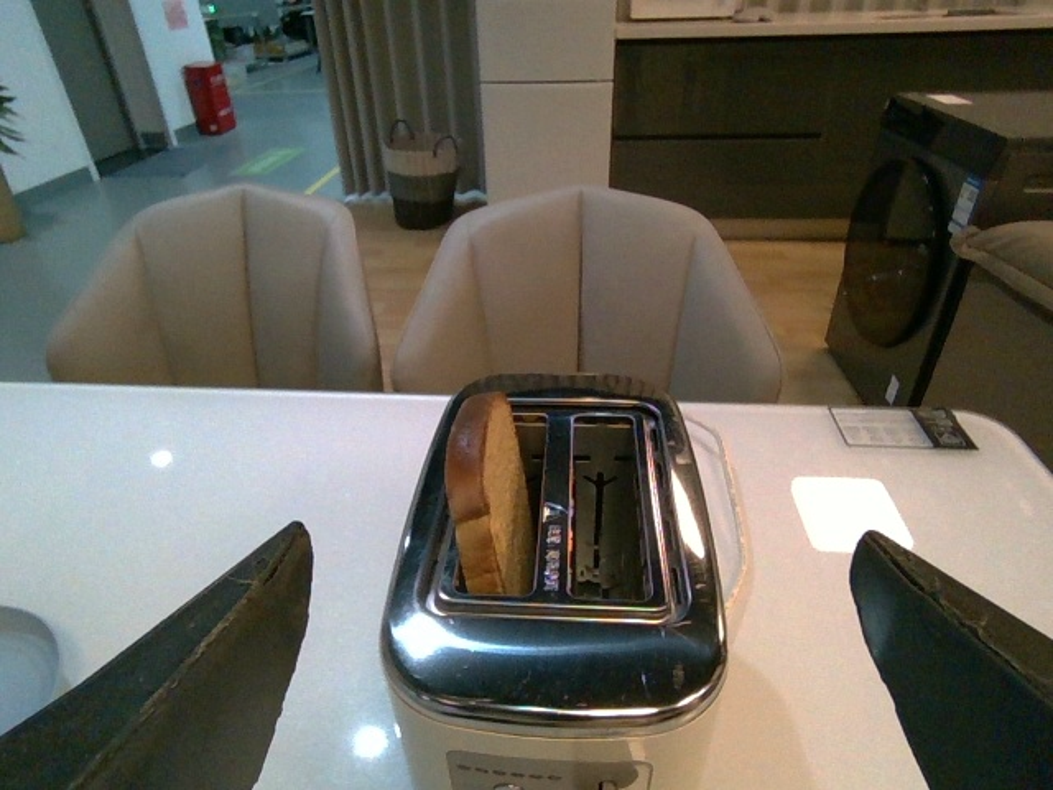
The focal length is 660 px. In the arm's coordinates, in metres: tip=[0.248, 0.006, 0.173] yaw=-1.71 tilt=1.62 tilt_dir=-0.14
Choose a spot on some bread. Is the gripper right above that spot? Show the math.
Bread: at (489, 494)
Going straight down, the gripper lands: below the image
Gap right in the image ≈ -0.030 m
Gap up in the image ≈ 0.178 m
Image right, in the arm's axes = (cos(yaw), sin(yaw)) = (cos(-1.71), sin(-1.71)) = (-0.139, -0.990)
Image up, in the arm's axes = (-sin(yaw), cos(yaw)) = (0.990, -0.139)
Move = gap right * image right + gap up * image up = -0.030 * (-0.139, -0.990) + 0.178 * (0.990, -0.139) = (0.180, 0.005) m
New position = tip + move = (0.248, 0.006) + (0.180, 0.005) = (0.428, 0.011) m
Length of the move = sqrt(0.180^2 + 0.005^2) = 0.180 m
Lined up (within 0.02 m)? 0.180 >= 0.02, so no
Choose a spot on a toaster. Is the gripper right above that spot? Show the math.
Toaster: at (560, 657)
Going straight down, the gripper lands: below the image
Gap right in the image ≈ 0.001 m
Gap up in the image ≈ 0.113 m
Image right, in the arm's axes = (cos(yaw), sin(yaw)) = (cos(-1.71), sin(-1.71)) = (-0.139, -0.990)
Image up, in the arm's axes = (-sin(yaw), cos(yaw)) = (0.990, -0.139)
Move = gap right * image right + gap up * image up = 0.001 * (-0.139, -0.990) + 0.113 * (0.990, -0.139) = (0.112, -0.017) m
New position = tip + move = (0.248, 0.006) + (0.112, -0.017) = (0.360, -0.011) m
Length of the move = sqrt(0.112^2 + (-0.017)^2) = 0.113 m
Lined up (within 0.02 m)? 0.113 >= 0.02, so no
